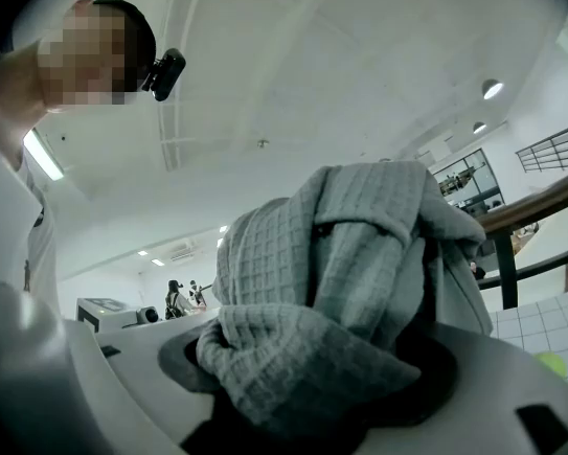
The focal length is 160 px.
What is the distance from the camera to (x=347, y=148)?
397.8 cm

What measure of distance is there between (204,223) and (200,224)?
74 millimetres

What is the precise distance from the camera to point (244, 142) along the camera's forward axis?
2900 mm

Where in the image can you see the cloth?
(324, 295)

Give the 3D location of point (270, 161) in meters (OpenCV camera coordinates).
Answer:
(-0.328, -1.495, 3.449)

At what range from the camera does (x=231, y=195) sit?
9.813 ft

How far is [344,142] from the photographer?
12.261 ft

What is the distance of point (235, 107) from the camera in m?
2.11

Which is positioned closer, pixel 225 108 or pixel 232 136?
pixel 225 108

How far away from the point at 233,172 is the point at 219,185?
0.42m

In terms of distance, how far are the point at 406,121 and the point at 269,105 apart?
12.360 ft

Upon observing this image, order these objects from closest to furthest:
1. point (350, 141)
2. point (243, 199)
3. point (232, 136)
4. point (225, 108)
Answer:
point (225, 108)
point (232, 136)
point (243, 199)
point (350, 141)

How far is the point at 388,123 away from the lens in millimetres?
3165

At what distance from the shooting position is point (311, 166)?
398.9 centimetres

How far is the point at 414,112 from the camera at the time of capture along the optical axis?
2.71 m

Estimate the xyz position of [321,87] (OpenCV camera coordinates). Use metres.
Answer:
(0.565, -2.410, 2.126)

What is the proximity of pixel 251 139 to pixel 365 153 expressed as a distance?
3578mm

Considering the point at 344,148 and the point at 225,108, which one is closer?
the point at 225,108
